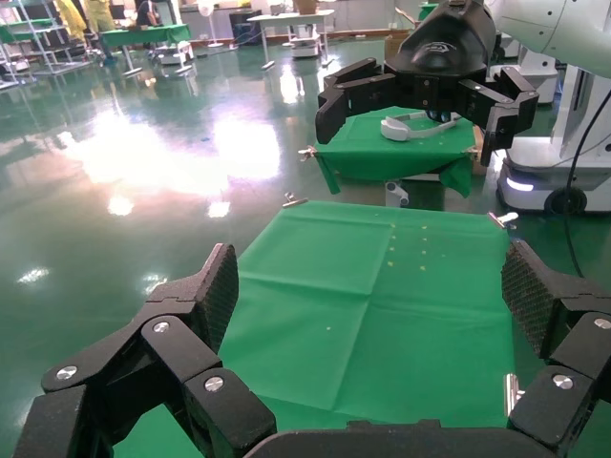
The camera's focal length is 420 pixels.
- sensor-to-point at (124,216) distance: 2.3 metres
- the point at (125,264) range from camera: 1.9 metres
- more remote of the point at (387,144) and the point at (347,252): the point at (387,144)
